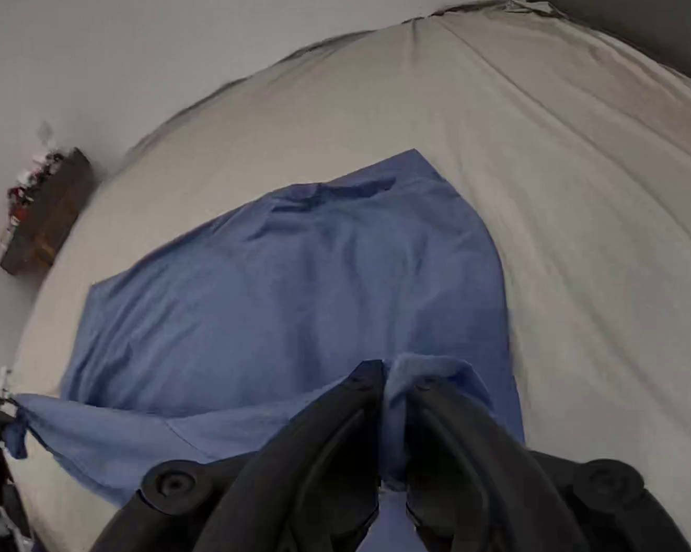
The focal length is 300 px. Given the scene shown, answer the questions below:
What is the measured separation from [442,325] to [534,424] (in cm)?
8.9

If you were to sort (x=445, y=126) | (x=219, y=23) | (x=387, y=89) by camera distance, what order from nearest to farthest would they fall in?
(x=445, y=126) < (x=387, y=89) < (x=219, y=23)

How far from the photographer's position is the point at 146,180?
70.6cm

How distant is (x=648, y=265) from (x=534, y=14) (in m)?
0.87

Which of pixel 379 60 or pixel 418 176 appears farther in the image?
pixel 379 60

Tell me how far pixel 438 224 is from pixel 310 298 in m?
0.12

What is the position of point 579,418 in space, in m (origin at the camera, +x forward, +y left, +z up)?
(0.131, -0.138, -0.094)

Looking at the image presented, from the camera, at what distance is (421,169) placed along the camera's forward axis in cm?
28.6

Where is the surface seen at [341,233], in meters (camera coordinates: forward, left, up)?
(0.268, 0.004, 0.038)

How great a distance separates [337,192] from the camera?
0.970 feet

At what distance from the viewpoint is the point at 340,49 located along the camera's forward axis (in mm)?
739

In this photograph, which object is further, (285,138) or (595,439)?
(285,138)

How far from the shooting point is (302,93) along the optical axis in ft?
1.91

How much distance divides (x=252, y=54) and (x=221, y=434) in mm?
1193

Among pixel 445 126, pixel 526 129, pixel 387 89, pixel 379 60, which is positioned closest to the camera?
pixel 526 129

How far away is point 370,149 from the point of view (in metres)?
0.35

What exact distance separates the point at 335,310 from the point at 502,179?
0.649 ft

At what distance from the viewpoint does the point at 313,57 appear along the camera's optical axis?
772mm

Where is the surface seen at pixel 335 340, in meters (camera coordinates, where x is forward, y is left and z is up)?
(0.215, 0.008, -0.047)

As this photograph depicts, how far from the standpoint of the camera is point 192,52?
2.793ft

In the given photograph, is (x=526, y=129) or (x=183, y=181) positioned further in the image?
(x=183, y=181)

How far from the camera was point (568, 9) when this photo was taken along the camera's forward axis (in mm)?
406

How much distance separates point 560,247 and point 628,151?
16.8 cm
